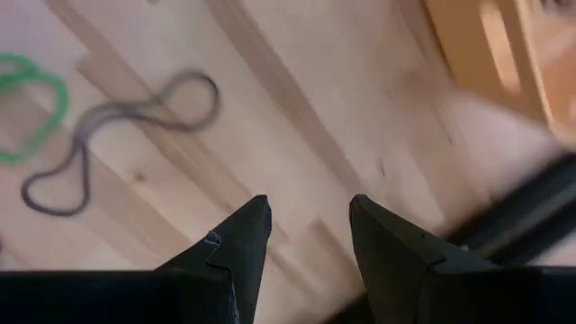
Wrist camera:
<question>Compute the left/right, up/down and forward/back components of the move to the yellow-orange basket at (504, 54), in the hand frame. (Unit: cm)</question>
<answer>10.0 cm to the right / 5.4 cm up / 6.1 cm forward</answer>
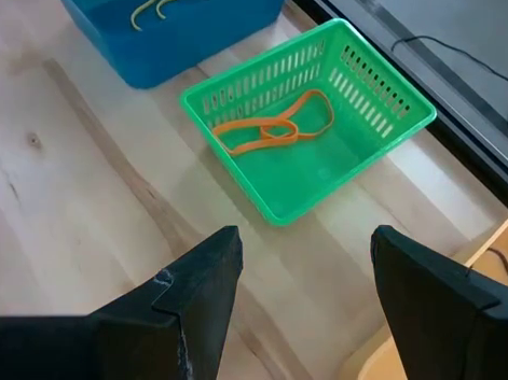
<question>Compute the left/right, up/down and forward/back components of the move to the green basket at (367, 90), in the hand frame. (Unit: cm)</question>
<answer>6.2 cm to the right / 2.5 cm up / 20.3 cm forward</answer>
